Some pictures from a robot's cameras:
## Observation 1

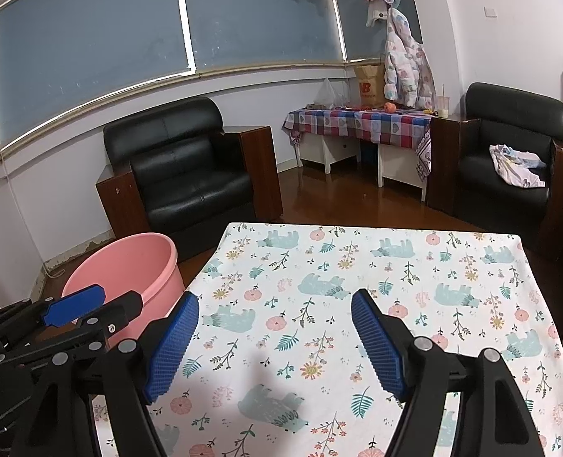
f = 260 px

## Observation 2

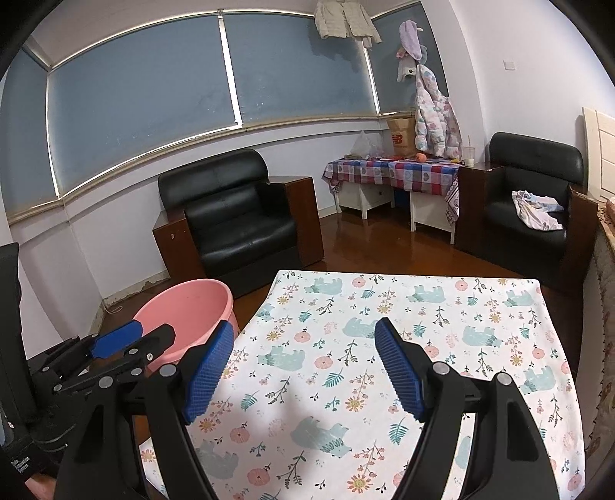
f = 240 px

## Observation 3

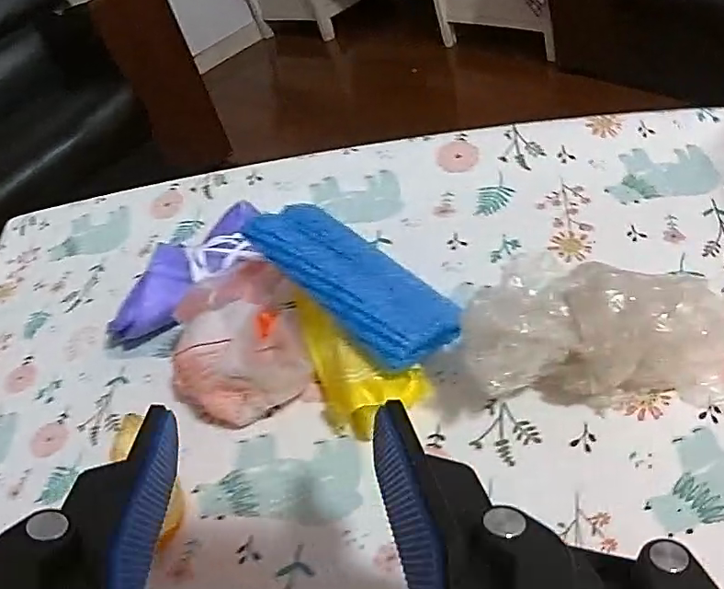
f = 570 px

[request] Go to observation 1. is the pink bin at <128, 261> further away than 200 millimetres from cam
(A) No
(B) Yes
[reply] B
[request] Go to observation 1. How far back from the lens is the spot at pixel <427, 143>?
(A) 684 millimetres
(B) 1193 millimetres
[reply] B
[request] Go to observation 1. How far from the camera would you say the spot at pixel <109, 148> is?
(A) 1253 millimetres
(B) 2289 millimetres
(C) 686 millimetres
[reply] A
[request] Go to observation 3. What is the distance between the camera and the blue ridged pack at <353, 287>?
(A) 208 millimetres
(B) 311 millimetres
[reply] A
